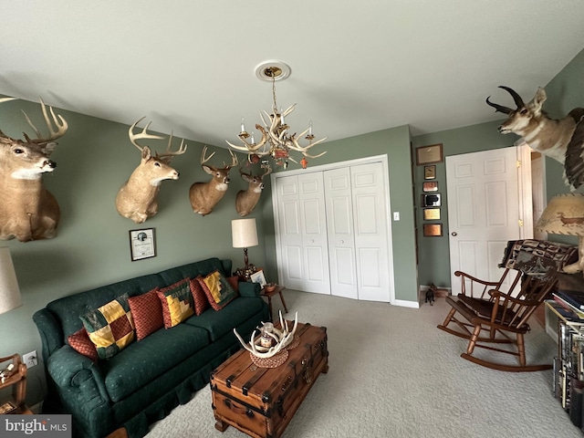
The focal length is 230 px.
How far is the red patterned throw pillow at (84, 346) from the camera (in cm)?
166.8
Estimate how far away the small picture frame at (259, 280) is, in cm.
326.0
